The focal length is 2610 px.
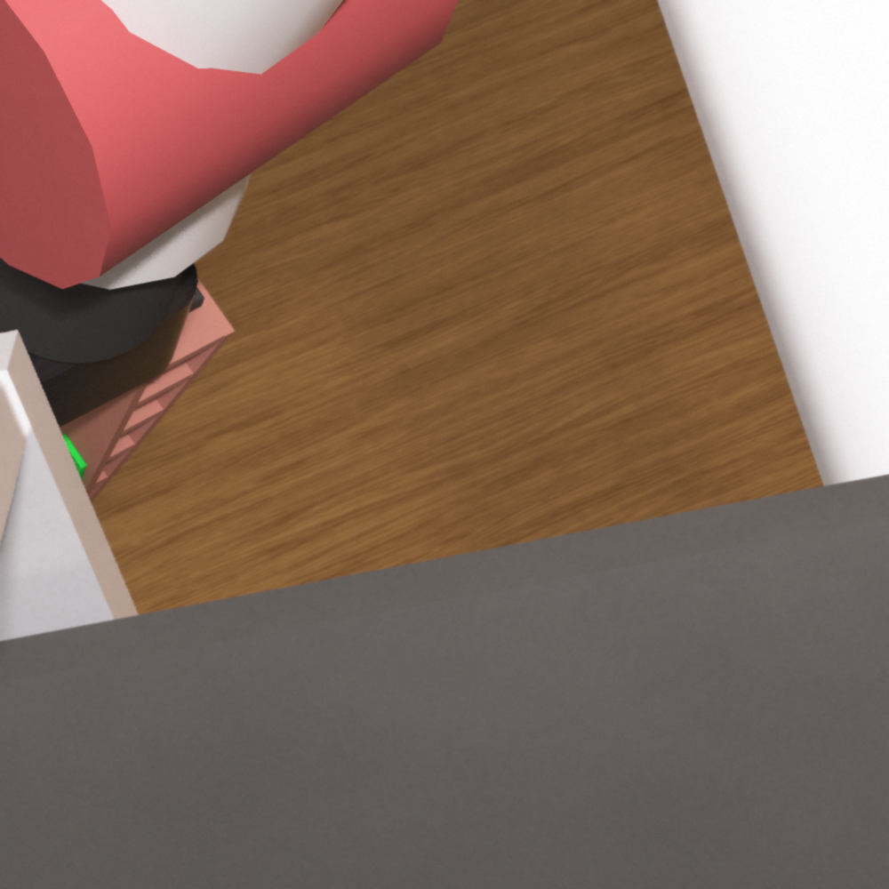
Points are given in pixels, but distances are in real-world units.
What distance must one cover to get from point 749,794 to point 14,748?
0.293 ft

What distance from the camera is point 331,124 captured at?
9.177ft

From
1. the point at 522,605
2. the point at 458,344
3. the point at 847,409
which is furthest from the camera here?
the point at 458,344

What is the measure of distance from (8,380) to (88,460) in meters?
0.46

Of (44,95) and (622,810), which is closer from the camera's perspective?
(622,810)

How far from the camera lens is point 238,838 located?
1.065ft

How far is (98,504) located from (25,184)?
184.3 cm

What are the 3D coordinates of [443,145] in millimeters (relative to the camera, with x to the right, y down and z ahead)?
(-1, -309, 2699)

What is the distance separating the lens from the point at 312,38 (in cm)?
50.8

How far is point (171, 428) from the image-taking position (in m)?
2.40

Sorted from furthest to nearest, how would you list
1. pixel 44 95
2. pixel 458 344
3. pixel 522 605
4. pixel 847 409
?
pixel 458 344 → pixel 44 95 → pixel 847 409 → pixel 522 605

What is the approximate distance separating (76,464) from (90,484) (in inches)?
0.39

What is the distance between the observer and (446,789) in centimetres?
31.9

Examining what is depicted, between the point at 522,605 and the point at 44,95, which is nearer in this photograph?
the point at 522,605

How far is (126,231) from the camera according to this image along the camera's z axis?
1.640 ft

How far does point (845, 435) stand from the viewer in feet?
1.25

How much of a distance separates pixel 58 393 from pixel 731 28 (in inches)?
12.98

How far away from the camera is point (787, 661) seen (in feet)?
1.00

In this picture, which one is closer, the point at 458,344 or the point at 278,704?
the point at 278,704

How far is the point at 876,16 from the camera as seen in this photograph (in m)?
0.34

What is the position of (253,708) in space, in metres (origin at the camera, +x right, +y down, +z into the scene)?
(-0.023, 0.032, 0.312)

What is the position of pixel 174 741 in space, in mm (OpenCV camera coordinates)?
(-33, 36, 315)
